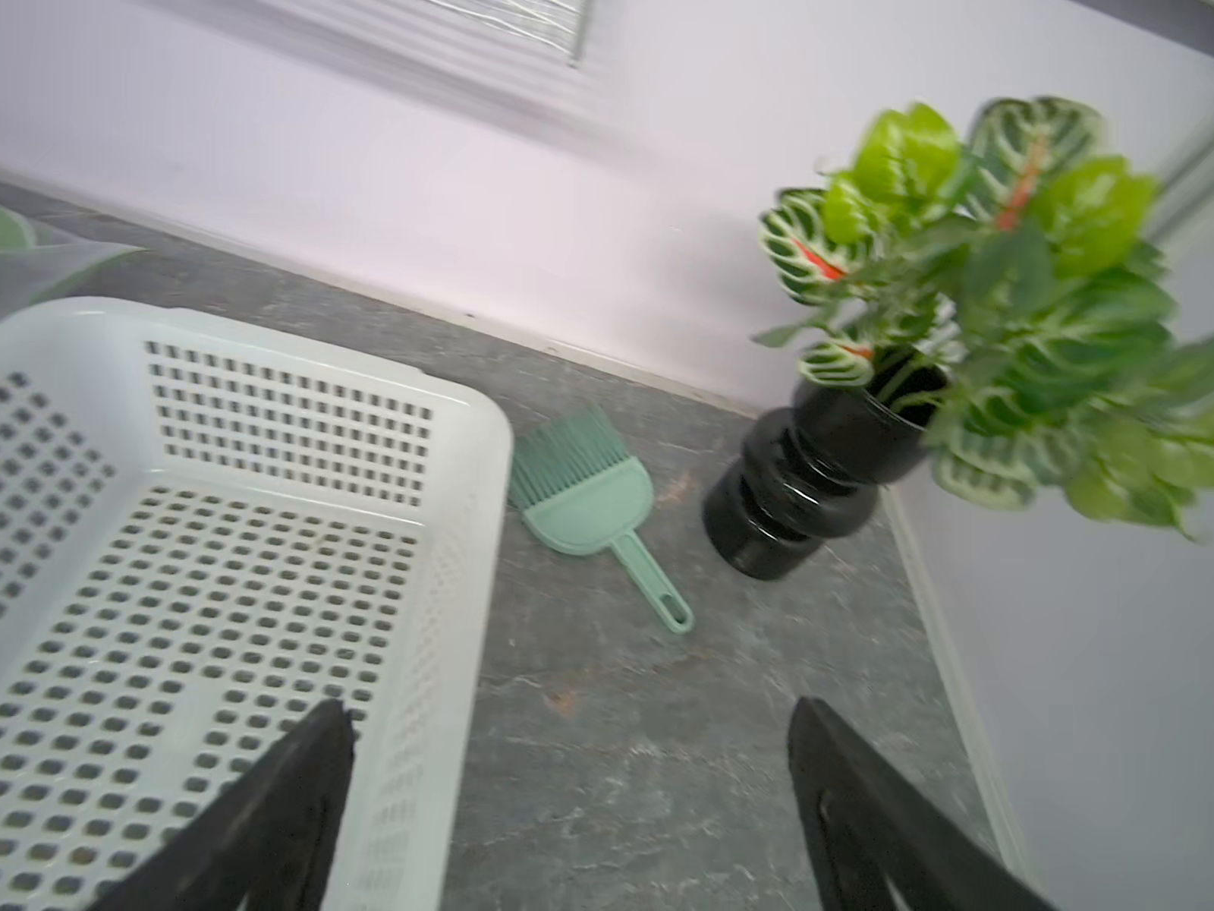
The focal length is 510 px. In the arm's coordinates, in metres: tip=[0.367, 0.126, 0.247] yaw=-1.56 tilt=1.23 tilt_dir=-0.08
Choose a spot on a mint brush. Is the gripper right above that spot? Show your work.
Mint brush: at (580, 491)
Spot straight below the gripper: (459, 873)
Error right in the picture ≈ 0.063 m
Error up in the picture ≈ 0.230 m
Picture right, in the arm's axes = (cos(yaw), sin(yaw)) = (cos(-1.56), sin(-1.56)) = (0.011, -1.000)
Picture up, in the arm's axes = (-sin(yaw), cos(yaw)) = (1.000, 0.011)
Move = error right · picture right + error up · picture up = 0.063 · (0.011, -1.000) + 0.230 · (1.000, 0.011) = (0.231, -0.060) m
Target = tip + move = (0.367, 0.126) + (0.231, -0.060) = (0.598, 0.066) m
Length of the move = √(0.231² + (-0.060)²) = 0.239 m
Lined up (within 0.02 m)? 0.239 ≥ 0.02, so no
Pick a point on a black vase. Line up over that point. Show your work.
Black vase: at (793, 498)
Spot straight below the gripper: (459, 873)
Error right in the picture ≈ 0.195 m
Error up in the picture ≈ 0.190 m
Picture right, in the arm's axes = (cos(yaw), sin(yaw)) = (cos(-1.56), sin(-1.56)) = (0.011, -1.000)
Picture up, in the arm's axes = (-sin(yaw), cos(yaw)) = (1.000, 0.011)
Move = error right · picture right + error up · picture up = 0.195 · (0.011, -1.000) + 0.190 · (1.000, 0.011) = (0.192, -0.193) m
Target = tip + move = (0.367, 0.126) + (0.192, -0.193) = (0.559, -0.067) m
Length of the move = √(0.192² + (-0.193)²) = 0.272 m
Lined up already (within 0.02 m)? 0.272 ≥ 0.02, so no
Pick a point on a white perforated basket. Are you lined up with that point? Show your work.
White perforated basket: at (171, 517)
Spot straight below the gripper: (459, 873)
Error right in the picture ≈ -0.206 m
Error up in the picture ≈ 0.159 m
Picture right, in the arm's axes = (cos(yaw), sin(yaw)) = (cos(-1.56), sin(-1.56)) = (0.011, -1.000)
Picture up, in the arm's axes = (-sin(yaw), cos(yaw)) = (1.000, 0.011)
Move = error right · picture right + error up · picture up = -0.206 · (0.011, -1.000) + 0.159 · (1.000, 0.011) = (0.157, 0.208) m
Target = tip + move = (0.367, 0.126) + (0.157, 0.208) = (0.524, 0.334) m
Length of the move = √(0.157² + 0.208²) = 0.261 m
Lined up (within 0.02 m)? 0.261 ≥ 0.02, so no
